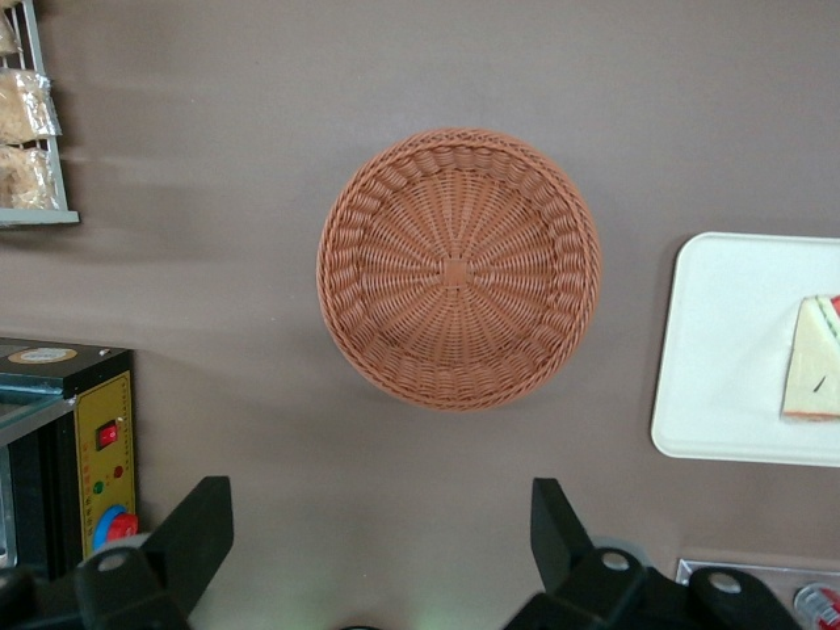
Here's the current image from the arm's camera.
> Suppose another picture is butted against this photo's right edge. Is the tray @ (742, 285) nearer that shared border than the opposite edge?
yes
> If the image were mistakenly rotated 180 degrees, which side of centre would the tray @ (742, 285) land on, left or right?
left
